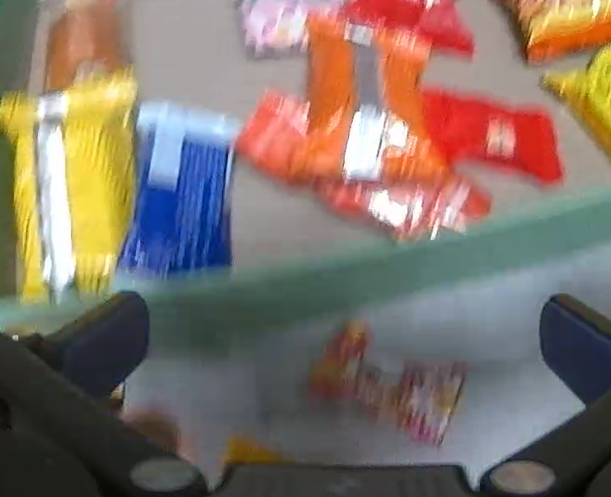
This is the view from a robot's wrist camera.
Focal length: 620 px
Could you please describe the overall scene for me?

Several small, brightly coloured wrapped packets lie on a pale surface with a green rim. Another wrapped item sits on a lighter surface beyond the rim, and dark gripper fingers are visible along the bottom. The image is somewhat blurry.

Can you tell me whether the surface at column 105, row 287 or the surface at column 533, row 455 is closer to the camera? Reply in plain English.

Going with the surface at column 533, row 455.

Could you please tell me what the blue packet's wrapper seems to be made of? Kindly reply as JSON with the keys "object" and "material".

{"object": "blue packet", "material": "thin plastic or foil-like film"}

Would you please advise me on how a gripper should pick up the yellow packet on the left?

Grip it gently by its sides so that the thin wrapper and its contents aren't crushed.

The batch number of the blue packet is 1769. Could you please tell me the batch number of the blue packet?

It is 1769.

